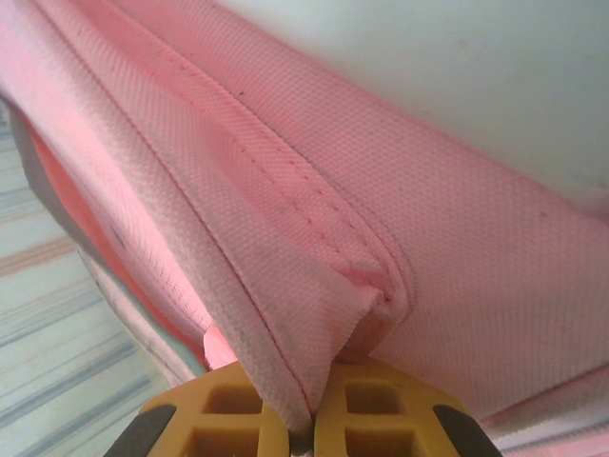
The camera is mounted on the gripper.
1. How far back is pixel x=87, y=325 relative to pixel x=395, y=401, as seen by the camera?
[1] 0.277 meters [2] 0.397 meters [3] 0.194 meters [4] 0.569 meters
[4]
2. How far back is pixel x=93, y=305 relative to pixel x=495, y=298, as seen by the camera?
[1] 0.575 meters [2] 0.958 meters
[1]
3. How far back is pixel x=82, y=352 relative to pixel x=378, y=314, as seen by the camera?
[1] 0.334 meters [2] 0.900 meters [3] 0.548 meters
[3]
